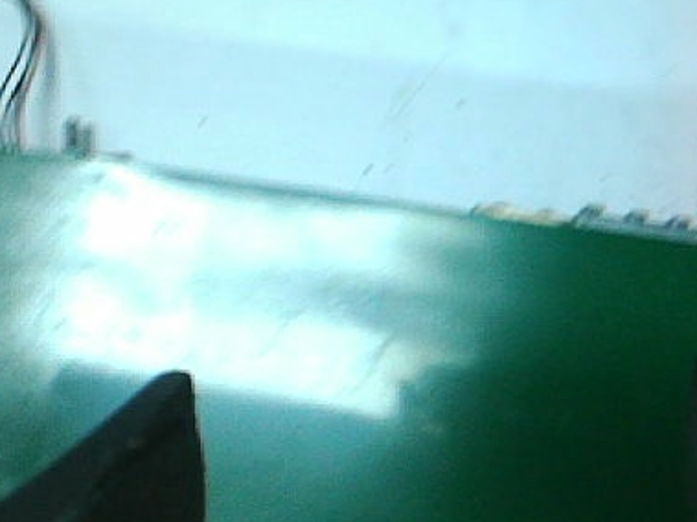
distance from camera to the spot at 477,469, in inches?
The camera sees the spot at 477,469 at a depth of 11.1 in.

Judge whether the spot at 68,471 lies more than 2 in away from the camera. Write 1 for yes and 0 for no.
1

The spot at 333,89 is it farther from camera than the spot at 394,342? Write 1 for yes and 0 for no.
1

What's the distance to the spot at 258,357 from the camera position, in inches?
The distance between the lens and the spot at 258,357 is 11.6 in.

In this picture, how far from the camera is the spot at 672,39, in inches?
Measured from the camera, the spot at 672,39 is 14.1 in away.

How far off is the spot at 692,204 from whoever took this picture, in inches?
The image puts the spot at 692,204 at a depth of 13.7 in.

